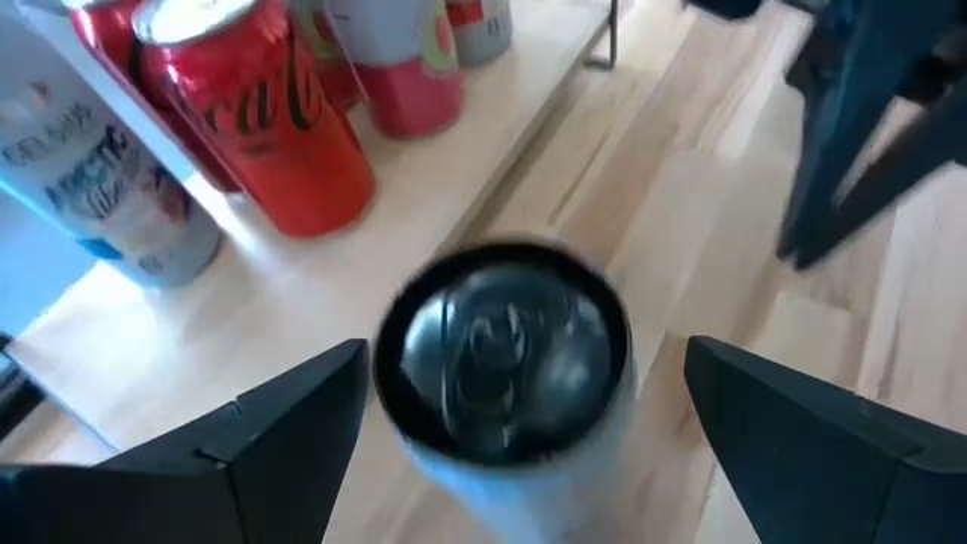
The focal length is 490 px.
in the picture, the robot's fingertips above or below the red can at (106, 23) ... Below.
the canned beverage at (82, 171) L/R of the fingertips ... Left.
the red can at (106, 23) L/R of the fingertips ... Left.
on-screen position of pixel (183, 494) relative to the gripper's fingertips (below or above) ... Below.
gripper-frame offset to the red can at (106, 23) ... Left by 7.1in, up by 3.5in and forward by 5.7in.
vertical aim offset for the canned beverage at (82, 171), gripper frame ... Up by 1.0in.
